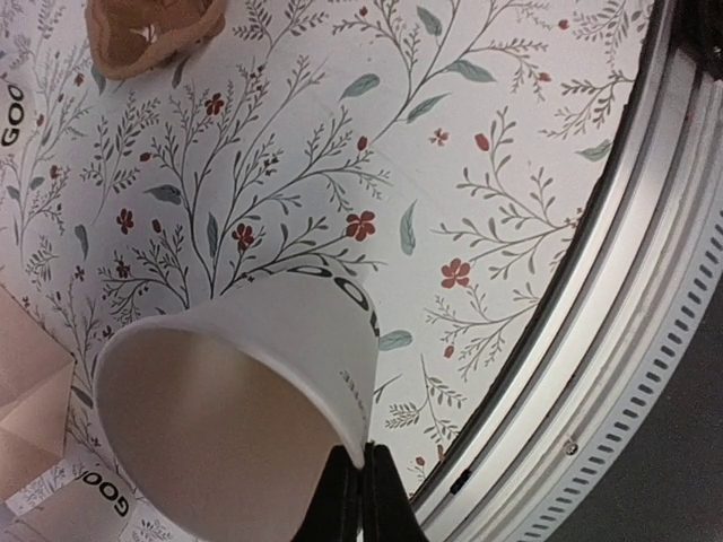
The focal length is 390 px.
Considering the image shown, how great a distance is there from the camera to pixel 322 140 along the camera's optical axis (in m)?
0.22

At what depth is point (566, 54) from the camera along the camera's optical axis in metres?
0.19

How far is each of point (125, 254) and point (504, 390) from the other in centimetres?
27.9

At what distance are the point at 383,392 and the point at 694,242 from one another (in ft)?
0.80

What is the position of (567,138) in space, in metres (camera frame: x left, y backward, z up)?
(-0.127, -0.202, 0.077)

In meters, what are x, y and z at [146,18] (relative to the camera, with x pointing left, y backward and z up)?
(0.151, -0.207, 0.176)

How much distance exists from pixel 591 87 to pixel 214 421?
0.894ft

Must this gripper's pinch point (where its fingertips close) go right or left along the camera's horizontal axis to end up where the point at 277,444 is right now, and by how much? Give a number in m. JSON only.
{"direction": "left", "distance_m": 0.031}

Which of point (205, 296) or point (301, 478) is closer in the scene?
point (301, 478)

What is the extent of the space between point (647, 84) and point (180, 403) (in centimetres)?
31.6

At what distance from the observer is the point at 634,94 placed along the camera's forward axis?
0.634 ft

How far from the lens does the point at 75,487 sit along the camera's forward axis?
245 mm

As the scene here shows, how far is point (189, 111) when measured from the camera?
0.731 feet

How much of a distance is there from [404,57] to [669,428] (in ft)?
1.12

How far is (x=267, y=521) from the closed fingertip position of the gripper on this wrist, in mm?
45

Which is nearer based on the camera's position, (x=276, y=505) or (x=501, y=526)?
(x=276, y=505)

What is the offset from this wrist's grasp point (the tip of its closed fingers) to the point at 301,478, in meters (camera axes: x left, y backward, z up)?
(0.020, -0.024, -0.021)

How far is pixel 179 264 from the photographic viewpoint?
24.1 cm

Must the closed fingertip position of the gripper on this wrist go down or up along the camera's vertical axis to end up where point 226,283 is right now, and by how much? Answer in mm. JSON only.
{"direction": "up", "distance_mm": 40}

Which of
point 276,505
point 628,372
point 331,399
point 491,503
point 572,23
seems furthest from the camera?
point 491,503

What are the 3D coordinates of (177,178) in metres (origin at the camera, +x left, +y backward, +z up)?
(0.119, -0.231, 0.057)

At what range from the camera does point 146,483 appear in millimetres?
100

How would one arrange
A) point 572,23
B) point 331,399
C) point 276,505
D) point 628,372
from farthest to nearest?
point 628,372 > point 572,23 > point 276,505 > point 331,399

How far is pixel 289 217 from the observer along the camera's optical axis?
0.747 feet

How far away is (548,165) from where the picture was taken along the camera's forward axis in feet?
0.68

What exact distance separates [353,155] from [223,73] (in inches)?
4.04
